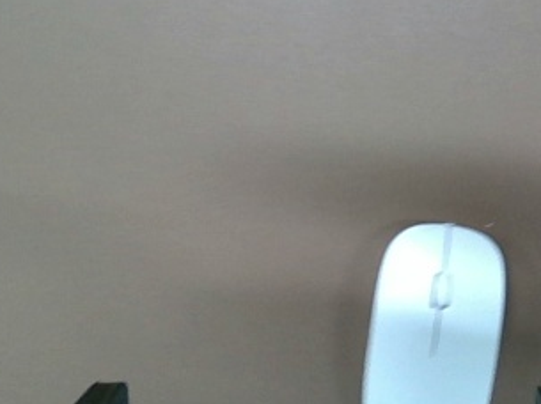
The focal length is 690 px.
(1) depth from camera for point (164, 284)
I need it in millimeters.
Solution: approximately 356 mm
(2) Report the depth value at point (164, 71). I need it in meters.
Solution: approximately 0.328 m
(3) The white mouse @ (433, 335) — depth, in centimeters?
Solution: approximately 31.1 cm
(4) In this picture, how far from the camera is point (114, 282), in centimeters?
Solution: approximately 36.1 cm
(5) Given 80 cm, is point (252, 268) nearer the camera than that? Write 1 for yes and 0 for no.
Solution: 1
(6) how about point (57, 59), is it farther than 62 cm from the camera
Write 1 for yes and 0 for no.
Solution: 0
